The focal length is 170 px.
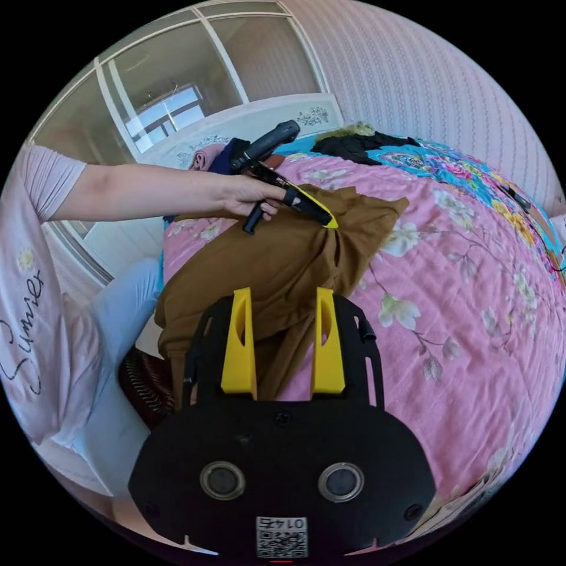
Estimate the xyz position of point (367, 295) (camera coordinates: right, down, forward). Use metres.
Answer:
(0.122, 0.012, 0.215)

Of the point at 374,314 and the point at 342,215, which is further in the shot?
the point at 342,215

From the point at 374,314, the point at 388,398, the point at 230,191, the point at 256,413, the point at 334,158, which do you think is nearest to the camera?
the point at 256,413

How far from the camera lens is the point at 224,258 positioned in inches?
13.99

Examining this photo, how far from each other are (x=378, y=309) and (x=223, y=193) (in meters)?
0.306

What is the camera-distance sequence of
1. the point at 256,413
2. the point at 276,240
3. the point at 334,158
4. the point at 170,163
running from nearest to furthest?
the point at 256,413 → the point at 276,240 → the point at 334,158 → the point at 170,163

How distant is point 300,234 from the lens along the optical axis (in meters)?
0.316

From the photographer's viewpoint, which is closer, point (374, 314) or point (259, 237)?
point (374, 314)

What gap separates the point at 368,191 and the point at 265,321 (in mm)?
434

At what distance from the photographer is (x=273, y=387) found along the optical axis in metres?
0.169

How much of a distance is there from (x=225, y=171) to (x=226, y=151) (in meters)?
0.122

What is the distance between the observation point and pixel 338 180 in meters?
0.454

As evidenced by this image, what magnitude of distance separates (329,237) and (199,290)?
0.930 feet

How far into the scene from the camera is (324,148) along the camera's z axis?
2.552 ft

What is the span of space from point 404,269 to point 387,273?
1.26 inches

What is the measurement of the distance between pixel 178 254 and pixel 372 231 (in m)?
0.571

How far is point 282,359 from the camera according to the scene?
0.184 meters

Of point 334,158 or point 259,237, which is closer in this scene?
point 259,237

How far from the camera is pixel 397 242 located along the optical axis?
0.255 meters

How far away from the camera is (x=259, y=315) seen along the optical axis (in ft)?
0.790

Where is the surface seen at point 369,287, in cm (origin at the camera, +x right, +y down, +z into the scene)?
(13.0, 0.1, 22.2)

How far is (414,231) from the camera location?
0.840 feet

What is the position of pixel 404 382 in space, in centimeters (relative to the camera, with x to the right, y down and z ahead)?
(13.9, 10.6, 13.5)
